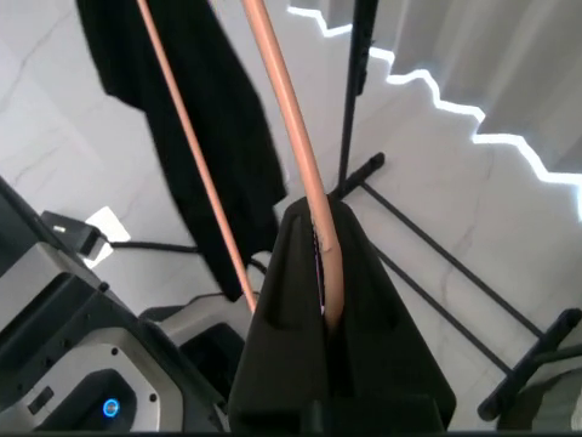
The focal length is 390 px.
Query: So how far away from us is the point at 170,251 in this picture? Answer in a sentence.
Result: The depth of the point at 170,251 is 122.5 cm.
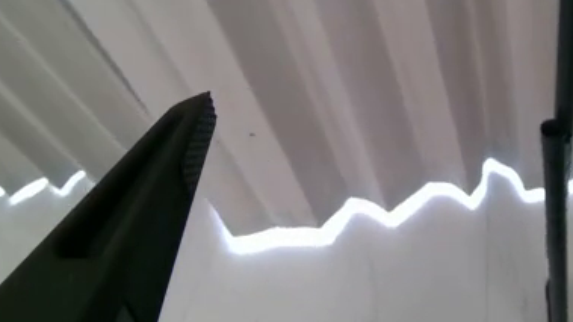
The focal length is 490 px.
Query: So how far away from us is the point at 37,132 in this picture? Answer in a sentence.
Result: The depth of the point at 37,132 is 171.1 cm.
